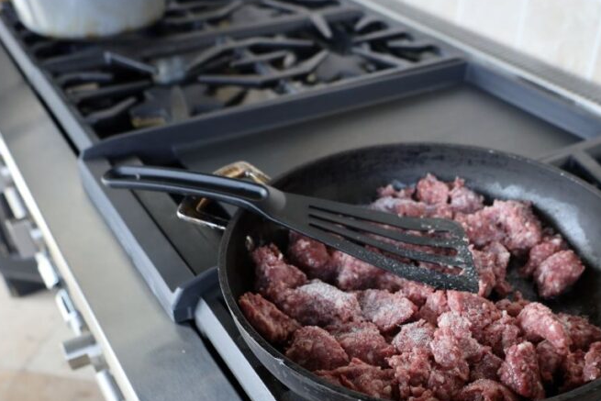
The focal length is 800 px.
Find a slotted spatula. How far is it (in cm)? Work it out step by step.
Location: (329, 222)
Endpoints: (116, 166), (473, 264)
Apparent span = √((473 - 116)² + (264 - 166)²) = 370 px
Real span ≈ 27.5 cm
Distance = focal length · real span / apparent span = 800 · 27.5 / 370 = 59.5 cm
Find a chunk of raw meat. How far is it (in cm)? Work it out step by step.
Location: (320, 304)
Endpoints: (278, 300), (361, 308)
Apparent span = √((361 - 278)² + (308 - 300)²) = 83 px
Real span ≈ 6.0 cm
Distance = focal length · real span / apparent span = 800 · 6.0 / 83 = 57.8 cm
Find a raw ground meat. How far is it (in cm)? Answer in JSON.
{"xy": [433, 321], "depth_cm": 58.8}
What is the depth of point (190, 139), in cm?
83.6
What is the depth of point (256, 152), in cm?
83.7
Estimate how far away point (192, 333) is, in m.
0.641
